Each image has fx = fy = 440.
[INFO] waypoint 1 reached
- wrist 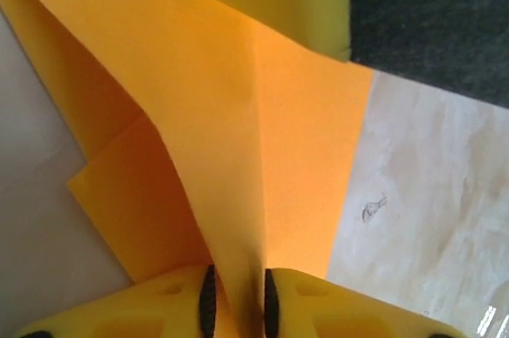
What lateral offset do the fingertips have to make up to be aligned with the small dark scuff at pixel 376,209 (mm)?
right by 44

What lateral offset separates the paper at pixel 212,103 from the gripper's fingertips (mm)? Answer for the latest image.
left by 6

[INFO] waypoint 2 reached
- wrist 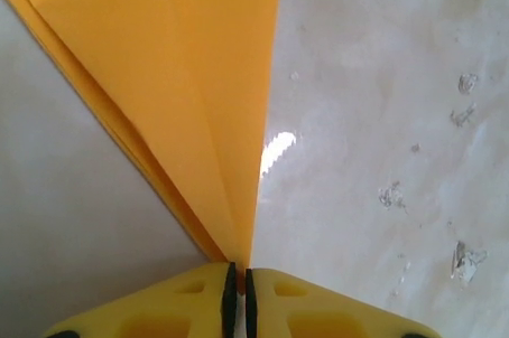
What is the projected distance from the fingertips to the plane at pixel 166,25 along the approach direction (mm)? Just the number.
18

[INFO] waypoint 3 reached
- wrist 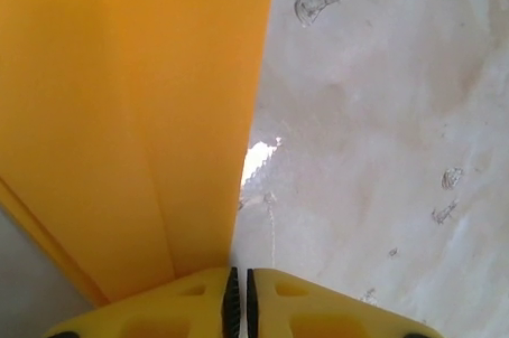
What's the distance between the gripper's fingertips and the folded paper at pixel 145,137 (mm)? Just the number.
39

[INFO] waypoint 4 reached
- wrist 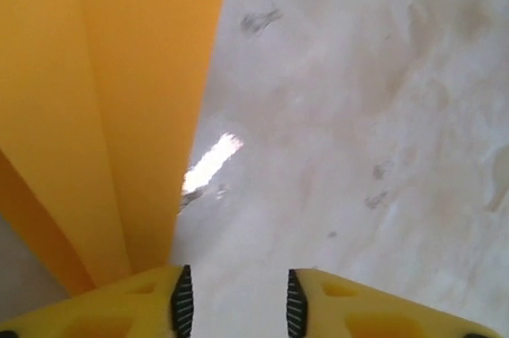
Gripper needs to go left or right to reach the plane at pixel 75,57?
left

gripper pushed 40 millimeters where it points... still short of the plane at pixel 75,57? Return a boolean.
False

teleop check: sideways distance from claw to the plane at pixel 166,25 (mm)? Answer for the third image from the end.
left by 15

